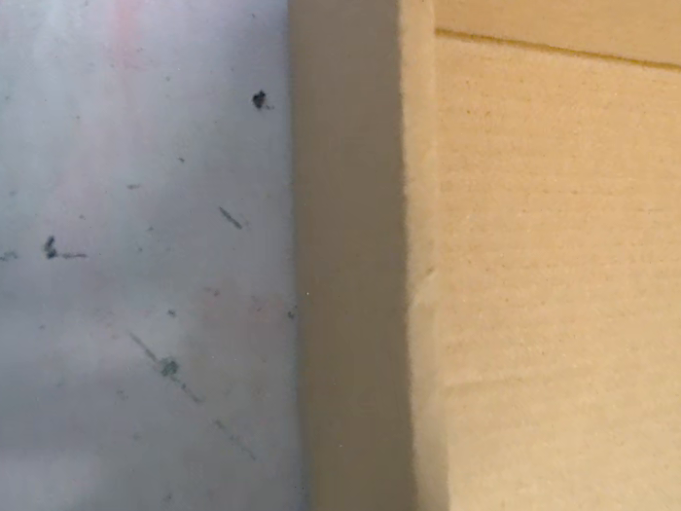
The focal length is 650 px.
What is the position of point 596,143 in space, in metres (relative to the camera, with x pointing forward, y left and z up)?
(0.152, -0.063, 0.025)

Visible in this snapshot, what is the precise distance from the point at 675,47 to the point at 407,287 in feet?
0.373

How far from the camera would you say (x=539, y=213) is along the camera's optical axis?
14.5 centimetres

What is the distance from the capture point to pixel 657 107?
15.9cm

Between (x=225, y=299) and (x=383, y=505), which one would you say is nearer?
(x=383, y=505)

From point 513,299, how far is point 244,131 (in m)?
0.065

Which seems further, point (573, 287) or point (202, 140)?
point (573, 287)

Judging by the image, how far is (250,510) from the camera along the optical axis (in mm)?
122

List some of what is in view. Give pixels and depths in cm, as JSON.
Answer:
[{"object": "box", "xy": [647, 284], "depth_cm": 15.6}]

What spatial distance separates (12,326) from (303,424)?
0.048 meters

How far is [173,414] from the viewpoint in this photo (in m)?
0.118

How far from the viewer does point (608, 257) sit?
5.97 inches

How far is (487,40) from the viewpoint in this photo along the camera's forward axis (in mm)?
140

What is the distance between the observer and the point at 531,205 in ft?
0.472

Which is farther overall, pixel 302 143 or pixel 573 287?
pixel 573 287

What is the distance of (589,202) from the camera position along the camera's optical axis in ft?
0.493

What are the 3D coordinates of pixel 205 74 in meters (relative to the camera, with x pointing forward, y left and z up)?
(0.121, 0.023, 0.031)
